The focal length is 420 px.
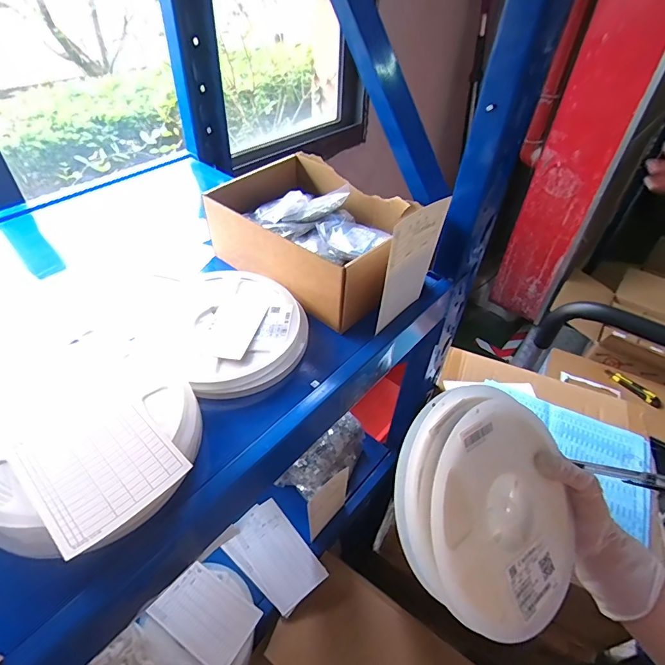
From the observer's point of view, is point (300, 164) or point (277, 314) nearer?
point (277, 314)

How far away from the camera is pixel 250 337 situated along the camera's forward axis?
0.459 m

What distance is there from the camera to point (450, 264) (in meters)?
0.589

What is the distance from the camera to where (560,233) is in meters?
1.751

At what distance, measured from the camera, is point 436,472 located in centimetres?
31.0

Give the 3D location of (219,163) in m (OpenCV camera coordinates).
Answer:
(-0.245, -0.366, 0.912)

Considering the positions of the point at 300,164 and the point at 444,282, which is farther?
the point at 300,164

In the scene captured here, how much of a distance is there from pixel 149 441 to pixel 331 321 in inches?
9.38

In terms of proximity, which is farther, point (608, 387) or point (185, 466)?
point (608, 387)

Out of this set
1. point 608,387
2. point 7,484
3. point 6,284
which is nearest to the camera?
point 7,484

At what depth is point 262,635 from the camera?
651 millimetres

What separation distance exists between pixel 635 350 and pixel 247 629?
1.575 metres

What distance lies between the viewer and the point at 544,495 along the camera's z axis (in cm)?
36.9

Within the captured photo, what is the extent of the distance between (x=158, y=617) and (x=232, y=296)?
528mm

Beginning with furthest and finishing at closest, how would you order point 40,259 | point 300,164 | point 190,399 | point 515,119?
point 40,259 > point 300,164 > point 515,119 > point 190,399

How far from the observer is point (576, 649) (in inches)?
28.54

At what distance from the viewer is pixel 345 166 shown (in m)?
1.302

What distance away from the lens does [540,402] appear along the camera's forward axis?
2.658 ft

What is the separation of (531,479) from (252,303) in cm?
34.0

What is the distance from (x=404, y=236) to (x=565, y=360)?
1.407m

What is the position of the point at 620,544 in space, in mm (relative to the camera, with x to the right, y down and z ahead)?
(251, 185, 367)

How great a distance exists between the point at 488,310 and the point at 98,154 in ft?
6.739

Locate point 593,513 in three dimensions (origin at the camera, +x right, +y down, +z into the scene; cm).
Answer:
(23.1, 16.0, 37.4)
